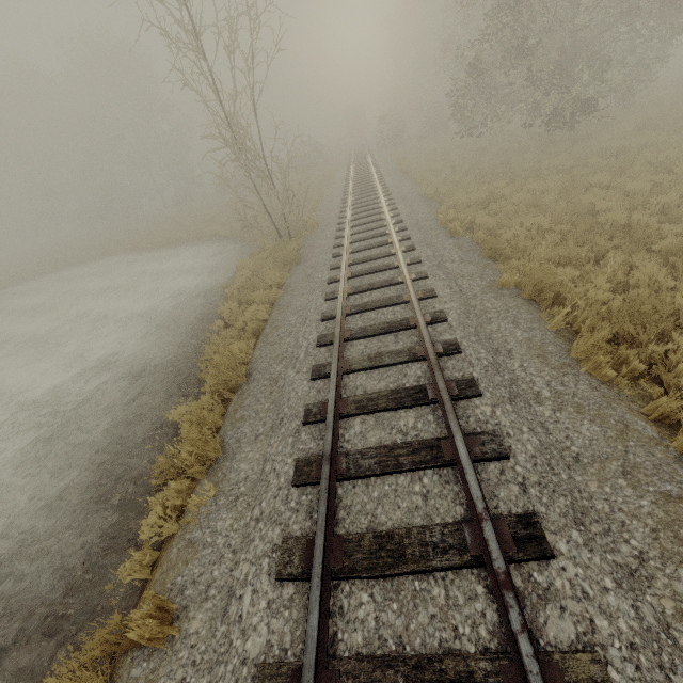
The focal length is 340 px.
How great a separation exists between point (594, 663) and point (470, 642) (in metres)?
0.79

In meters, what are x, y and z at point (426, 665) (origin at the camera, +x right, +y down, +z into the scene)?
(0.62, 2.37, 2.49)

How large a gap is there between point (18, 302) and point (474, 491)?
2983 centimetres

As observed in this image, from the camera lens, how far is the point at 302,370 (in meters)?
6.11

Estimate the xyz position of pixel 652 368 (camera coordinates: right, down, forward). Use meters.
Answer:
(4.50, 0.39, 4.94)

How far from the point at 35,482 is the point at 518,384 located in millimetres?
8930

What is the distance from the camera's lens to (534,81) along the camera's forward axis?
47.1 feet

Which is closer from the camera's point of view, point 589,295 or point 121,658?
point 121,658

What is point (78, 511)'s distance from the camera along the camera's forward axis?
18.8 feet

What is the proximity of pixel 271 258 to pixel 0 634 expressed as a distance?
11409 mm

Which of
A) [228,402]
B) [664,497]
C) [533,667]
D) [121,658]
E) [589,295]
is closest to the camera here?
[533,667]

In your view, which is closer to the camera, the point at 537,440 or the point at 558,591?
the point at 558,591

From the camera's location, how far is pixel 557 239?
8.70 m

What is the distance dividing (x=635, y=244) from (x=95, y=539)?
459 inches

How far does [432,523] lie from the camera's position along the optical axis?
132 inches

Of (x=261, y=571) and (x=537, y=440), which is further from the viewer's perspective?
(x=537, y=440)

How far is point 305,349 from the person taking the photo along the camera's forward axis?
6.70 meters

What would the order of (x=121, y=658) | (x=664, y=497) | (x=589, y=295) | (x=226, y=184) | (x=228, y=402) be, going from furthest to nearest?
(x=226, y=184) > (x=228, y=402) > (x=589, y=295) > (x=121, y=658) > (x=664, y=497)

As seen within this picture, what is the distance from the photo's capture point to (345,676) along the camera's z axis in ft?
8.40

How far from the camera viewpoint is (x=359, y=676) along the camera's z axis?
8.34ft

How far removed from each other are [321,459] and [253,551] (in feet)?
3.96
